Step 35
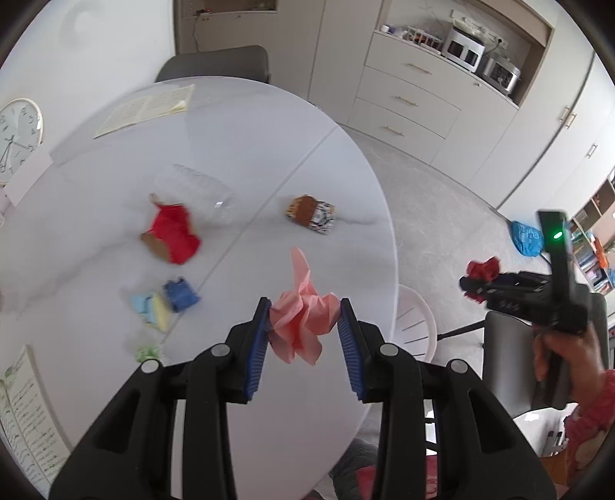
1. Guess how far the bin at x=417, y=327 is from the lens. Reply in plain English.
0.573 m.
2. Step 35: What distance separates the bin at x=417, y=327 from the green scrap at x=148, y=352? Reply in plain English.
Close to 0.617 m.
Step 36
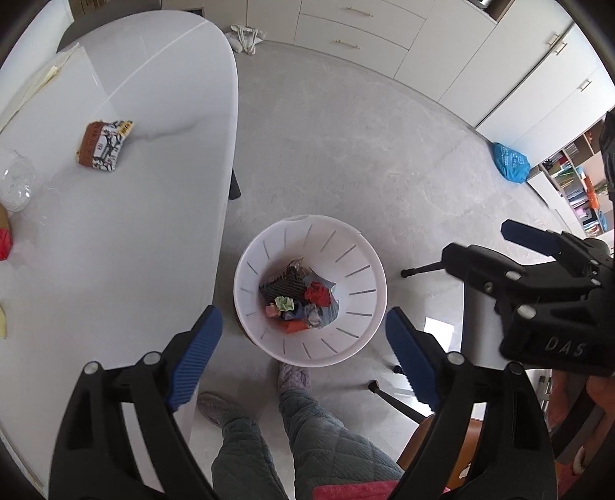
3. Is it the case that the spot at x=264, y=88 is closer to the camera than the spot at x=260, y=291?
nope
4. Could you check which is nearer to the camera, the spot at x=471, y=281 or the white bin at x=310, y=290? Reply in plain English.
The spot at x=471, y=281.
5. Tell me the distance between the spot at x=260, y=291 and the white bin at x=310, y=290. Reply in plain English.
Roughly 0.118 m.
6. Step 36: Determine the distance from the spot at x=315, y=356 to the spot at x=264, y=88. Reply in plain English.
That's roughly 1.402 m.
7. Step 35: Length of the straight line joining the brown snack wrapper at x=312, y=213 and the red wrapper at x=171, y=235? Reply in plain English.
0.193 m
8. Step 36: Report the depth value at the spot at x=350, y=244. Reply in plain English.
About 0.443 m.
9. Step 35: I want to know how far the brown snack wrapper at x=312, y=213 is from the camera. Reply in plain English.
0.332 m.
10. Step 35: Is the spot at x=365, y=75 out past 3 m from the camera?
nope
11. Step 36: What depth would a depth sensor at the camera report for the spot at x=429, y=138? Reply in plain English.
I'd say 1.277 m.
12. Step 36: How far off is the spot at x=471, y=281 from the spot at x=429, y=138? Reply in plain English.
Around 1.588 m, point to point.
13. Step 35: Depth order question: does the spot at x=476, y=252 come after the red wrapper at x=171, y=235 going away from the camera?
yep
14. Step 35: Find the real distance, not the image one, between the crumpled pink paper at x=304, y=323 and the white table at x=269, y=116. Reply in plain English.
It's about 0.528 m.
